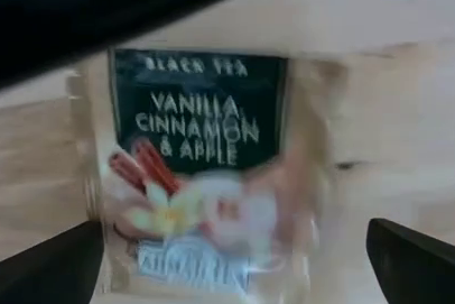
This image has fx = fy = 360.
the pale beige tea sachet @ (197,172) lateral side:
Left
